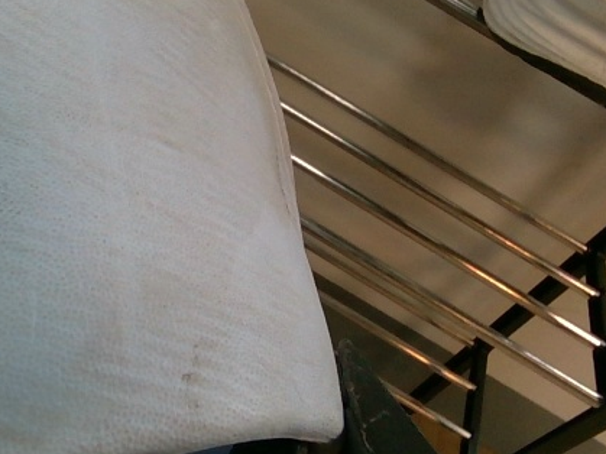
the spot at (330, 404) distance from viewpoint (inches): 2.9
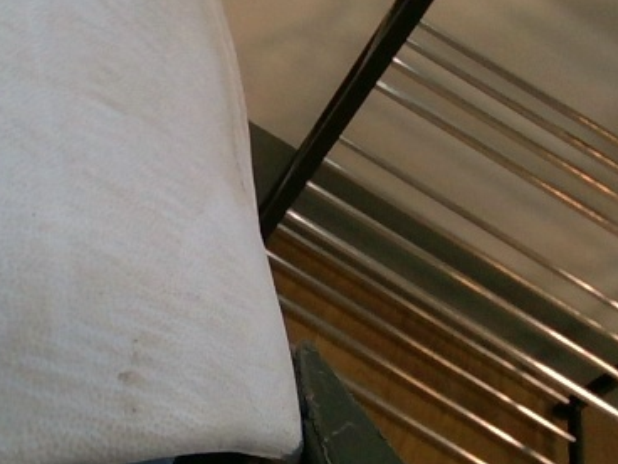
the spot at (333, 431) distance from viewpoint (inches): 3.0
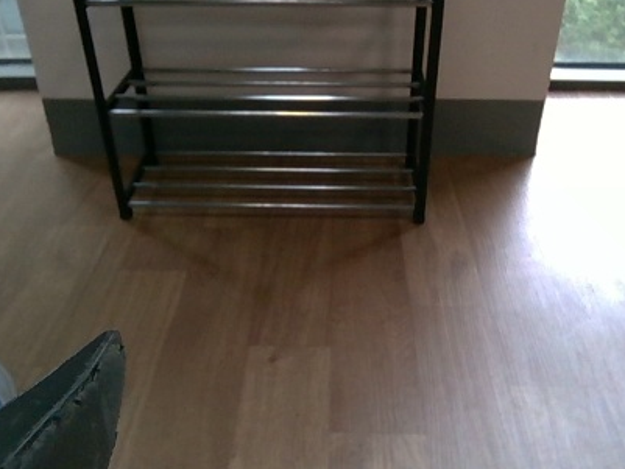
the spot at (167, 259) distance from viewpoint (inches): 38.3
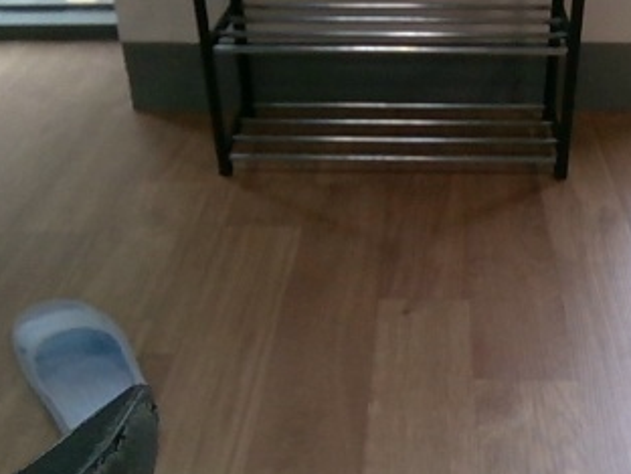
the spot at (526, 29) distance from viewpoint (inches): 49.1
